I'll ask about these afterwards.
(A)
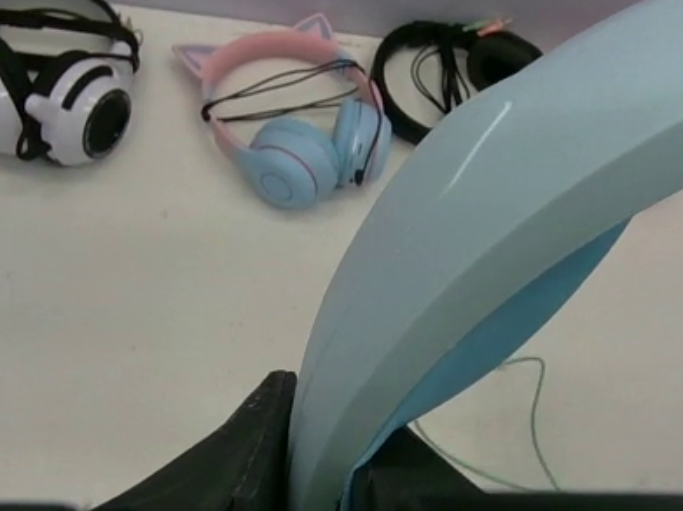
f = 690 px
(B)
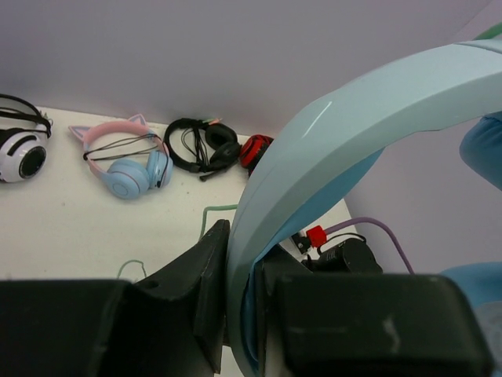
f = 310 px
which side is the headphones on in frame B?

left

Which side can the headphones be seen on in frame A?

left

